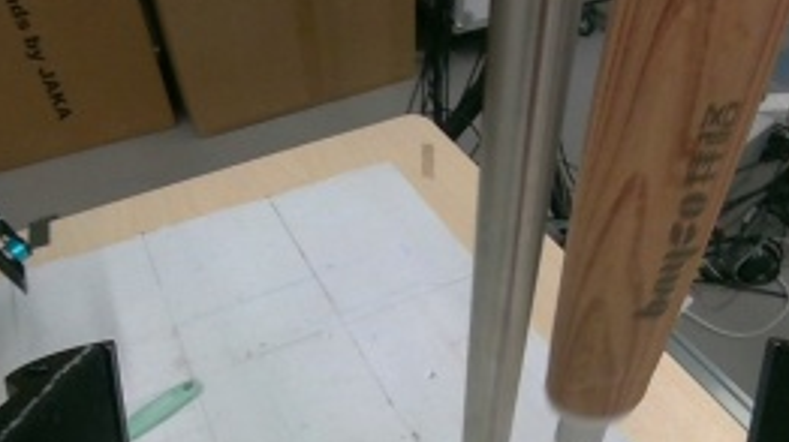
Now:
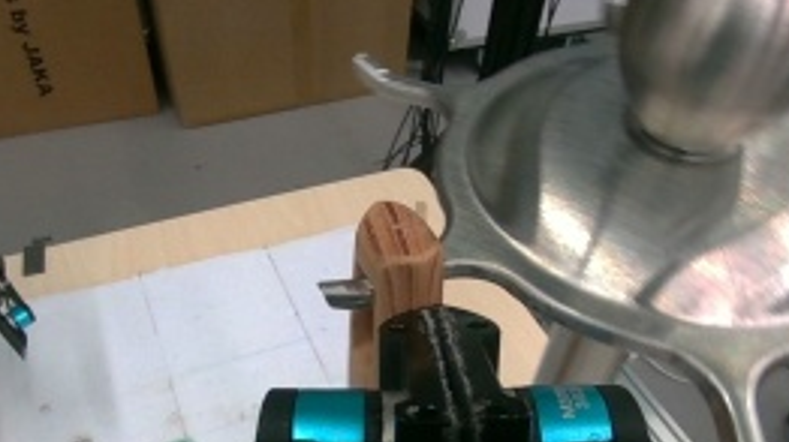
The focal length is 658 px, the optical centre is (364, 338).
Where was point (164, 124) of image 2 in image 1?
[180, 136]
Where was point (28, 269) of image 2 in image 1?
[34, 242]
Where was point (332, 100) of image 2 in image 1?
[344, 97]
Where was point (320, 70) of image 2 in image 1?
[329, 67]
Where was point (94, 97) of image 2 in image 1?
[111, 116]
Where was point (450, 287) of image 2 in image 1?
[461, 217]
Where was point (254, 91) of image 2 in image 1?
[266, 94]
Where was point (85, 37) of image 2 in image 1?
[98, 57]
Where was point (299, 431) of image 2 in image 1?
moved
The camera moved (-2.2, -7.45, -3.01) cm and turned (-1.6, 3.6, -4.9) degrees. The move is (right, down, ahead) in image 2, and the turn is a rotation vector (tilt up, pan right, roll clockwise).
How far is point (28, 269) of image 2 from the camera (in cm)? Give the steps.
Same point in image 1: (34, 242)
Lens distortion: small
Without the rotation = (34, 242) rotated by (1.6, -3.6, 4.9) degrees = (-11, 189)
Disparity in y = 189 - 269 = -80 px
Pixels from centre = 189 - 338 = -149 px
Depth = (focal length * move down - pixels from centre * move ahead) / disparity = (658 * (-7.45) - (-149) * (-3.01)) / (-80) = (-4902.1 - 448.49) / (-80) = -5350.59 / (-80) = 66.9 cm
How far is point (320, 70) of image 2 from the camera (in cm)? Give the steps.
Same point in image 1: (329, 67)
Lens distortion: small
Without the rotation = (329, 67) rotated by (1.6, -3.6, 4.9) degrees = (311, 40)
Disparity in y = 40 - 70 = -30 px
Pixels from centre = 40 - 338 = -298 px
Depth = (focal length * move down - pixels from centre * move ahead) / disparity = (658 * (-7.45) - (-298) * (-3.01)) / (-30) = (-4902.1 - 896.98) / (-30) = -5799.08 / (-30) = 193.3 cm
